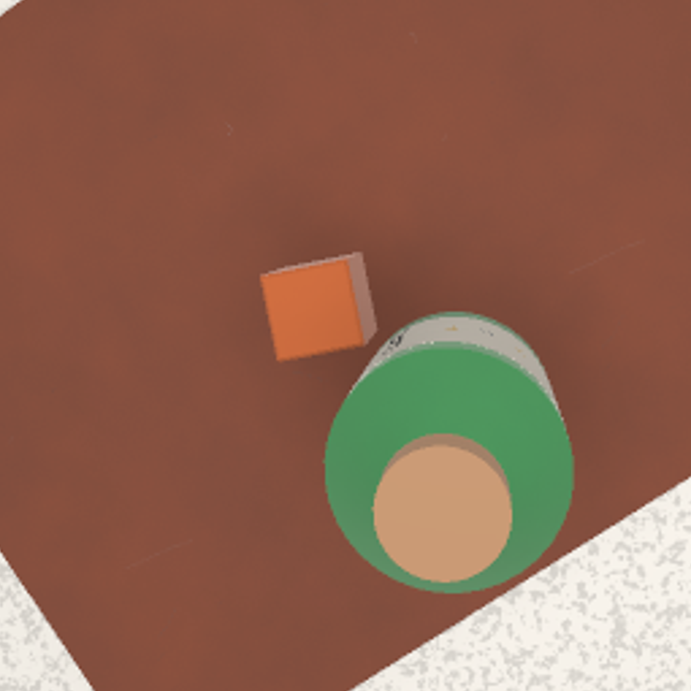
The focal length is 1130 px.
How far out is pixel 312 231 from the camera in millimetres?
371

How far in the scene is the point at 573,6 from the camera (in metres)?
0.352

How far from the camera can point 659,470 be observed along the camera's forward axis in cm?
36.8

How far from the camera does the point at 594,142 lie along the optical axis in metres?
0.357

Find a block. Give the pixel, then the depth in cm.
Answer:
(318, 307), 33.3 cm

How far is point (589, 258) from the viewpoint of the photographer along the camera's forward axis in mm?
362

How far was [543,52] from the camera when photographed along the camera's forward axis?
355mm

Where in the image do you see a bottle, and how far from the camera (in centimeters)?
(448, 456), 24.6 centimeters

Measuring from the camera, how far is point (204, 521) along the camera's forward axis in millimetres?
389

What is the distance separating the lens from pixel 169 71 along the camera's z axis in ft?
1.214
